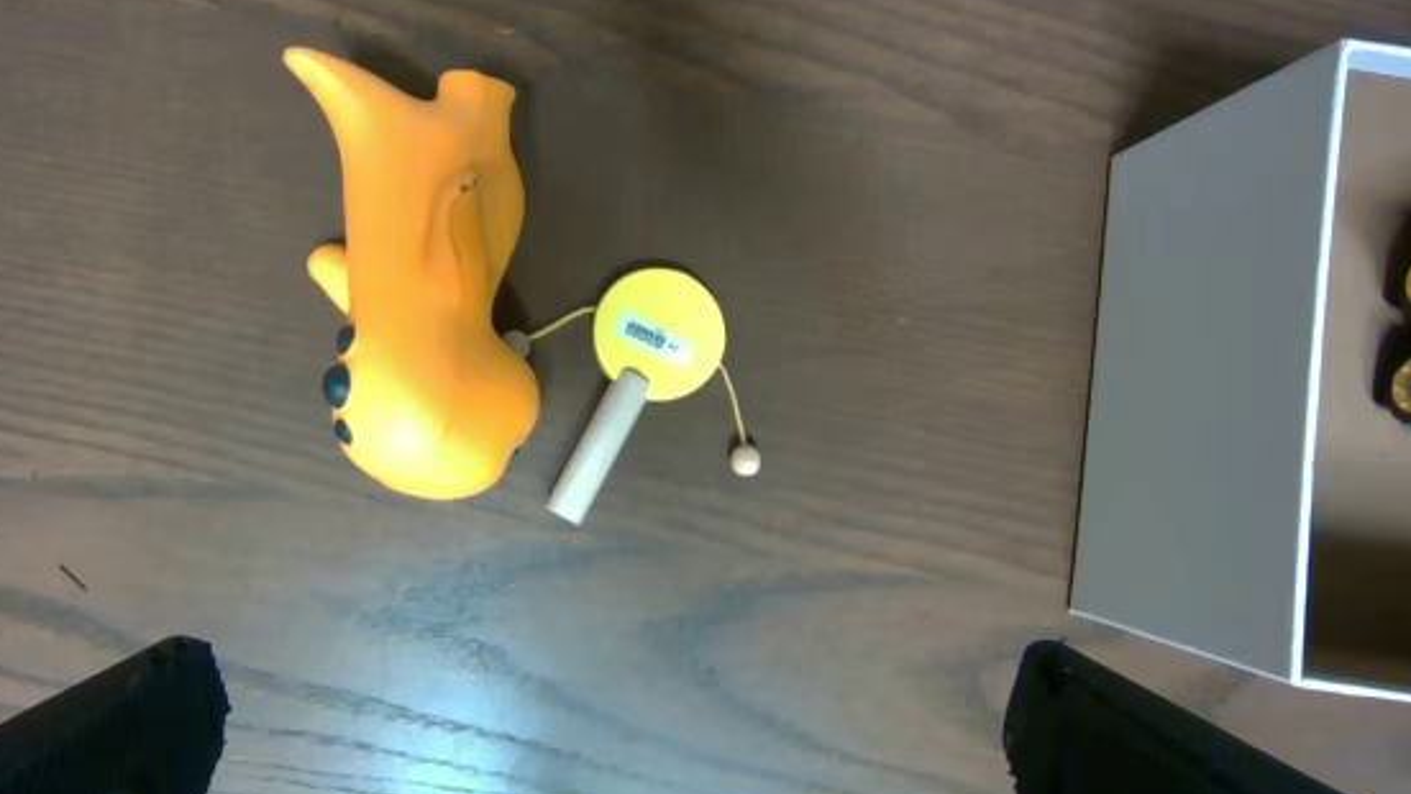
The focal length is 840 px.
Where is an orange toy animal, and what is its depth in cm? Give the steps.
Location: (428, 385)
Opposite edges: (401, 92), (441, 497)
Apparent span = √((441 - 401)² + (497 - 92)²) = 407 px
Physical span ≈ 13.0 cm
Depth = focal length × physical span / apparent span = 840 × 13.0 / 407 = 26.8 cm
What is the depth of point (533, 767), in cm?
31.0
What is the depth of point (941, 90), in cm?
33.6
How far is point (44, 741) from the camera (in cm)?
7.0
